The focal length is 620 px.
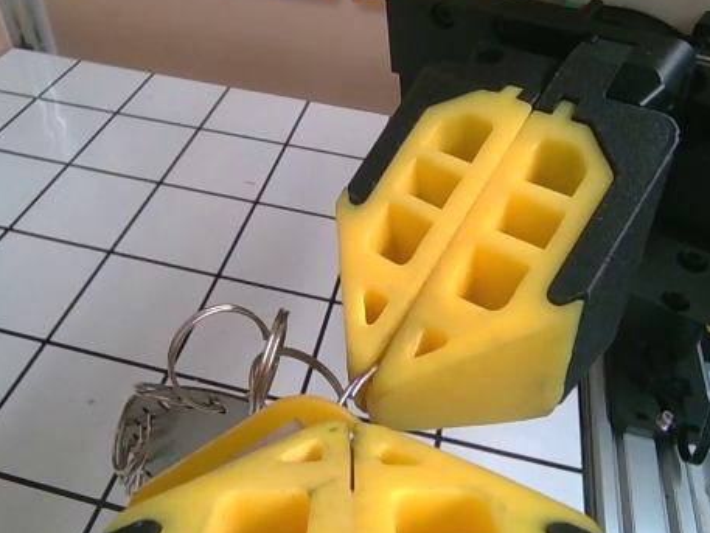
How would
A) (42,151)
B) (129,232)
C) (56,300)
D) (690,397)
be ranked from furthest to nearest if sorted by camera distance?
(42,151)
(129,232)
(56,300)
(690,397)

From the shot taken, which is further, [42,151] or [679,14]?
[42,151]

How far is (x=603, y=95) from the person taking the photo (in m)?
0.113

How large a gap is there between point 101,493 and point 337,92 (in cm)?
54.8

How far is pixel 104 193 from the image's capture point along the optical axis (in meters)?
0.584

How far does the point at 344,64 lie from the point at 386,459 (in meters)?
0.724

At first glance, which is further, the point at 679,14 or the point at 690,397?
the point at 690,397

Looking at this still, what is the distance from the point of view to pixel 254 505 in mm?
73

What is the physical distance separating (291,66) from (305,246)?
1.038 ft

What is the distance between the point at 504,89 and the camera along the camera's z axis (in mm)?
122

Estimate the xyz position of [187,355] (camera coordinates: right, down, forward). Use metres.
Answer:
(-0.127, 0.067, 0.465)

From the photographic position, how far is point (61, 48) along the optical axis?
82.2 cm

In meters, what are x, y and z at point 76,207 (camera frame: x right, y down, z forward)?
(-0.261, -0.055, 0.567)

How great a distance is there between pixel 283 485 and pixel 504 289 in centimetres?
5.6

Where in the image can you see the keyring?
(210, 361)

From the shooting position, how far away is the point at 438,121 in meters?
0.122

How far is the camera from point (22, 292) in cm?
49.2

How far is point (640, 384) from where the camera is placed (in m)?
0.465
